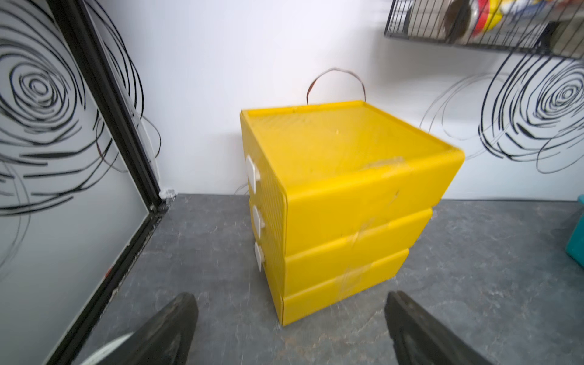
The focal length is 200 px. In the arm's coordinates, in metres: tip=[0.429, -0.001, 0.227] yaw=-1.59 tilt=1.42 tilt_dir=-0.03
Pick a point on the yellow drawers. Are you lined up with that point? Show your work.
Yellow drawers: pixel (348, 202)
Spot straight below the gripper: below the picture
Gap right in the picture ≈ 0.052 m
Gap up in the picture ≈ 0.088 m
Picture right, in the arm's axes = (cos(yaw), sin(yaw)) = (cos(-1.59), sin(-1.59)) = (-0.019, -1.000)
Picture up, in the arm's axes = (-sin(yaw), cos(yaw)) = (1.000, -0.019)
Move = gap right * picture right + gap up * picture up = 0.052 * (-0.019, -1.000) + 0.088 * (1.000, -0.019) = (0.087, -0.054) m
Target = tip + move = (0.429, -0.001) + (0.087, -0.054) = (0.516, -0.055) m
Length of the move = sqrt(0.087^2 + (-0.054)^2) = 0.102 m
Lined up (within 0.02 m)? 0.102 >= 0.02, so no
